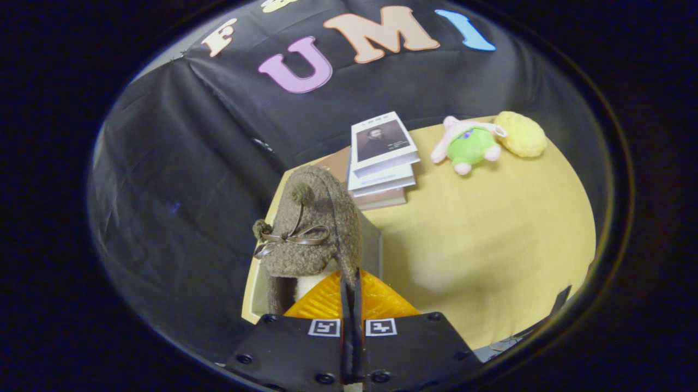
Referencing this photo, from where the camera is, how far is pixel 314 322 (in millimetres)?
66

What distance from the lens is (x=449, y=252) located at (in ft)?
1.08

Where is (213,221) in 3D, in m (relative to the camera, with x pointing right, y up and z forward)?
(-0.589, -0.091, 0.582)

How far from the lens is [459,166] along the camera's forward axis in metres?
0.38

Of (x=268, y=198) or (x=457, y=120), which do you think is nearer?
(x=457, y=120)

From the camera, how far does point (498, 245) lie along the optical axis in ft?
0.91

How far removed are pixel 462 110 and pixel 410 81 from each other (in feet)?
0.89

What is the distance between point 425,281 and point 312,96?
2.974 ft

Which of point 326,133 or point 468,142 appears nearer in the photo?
point 468,142

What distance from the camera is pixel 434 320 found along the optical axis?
0.203 feet

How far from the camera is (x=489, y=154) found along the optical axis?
12.50 inches

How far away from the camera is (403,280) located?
13.54 inches

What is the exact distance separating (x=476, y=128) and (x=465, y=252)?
0.34 metres

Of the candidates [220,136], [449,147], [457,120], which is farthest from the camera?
[220,136]

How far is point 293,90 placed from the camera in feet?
2.12

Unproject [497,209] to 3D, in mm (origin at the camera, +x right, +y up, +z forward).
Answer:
(335, -18, 317)

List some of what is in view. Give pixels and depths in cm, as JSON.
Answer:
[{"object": "table", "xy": [491, 234], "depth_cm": 30.1}]

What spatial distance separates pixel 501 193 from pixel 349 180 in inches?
16.03
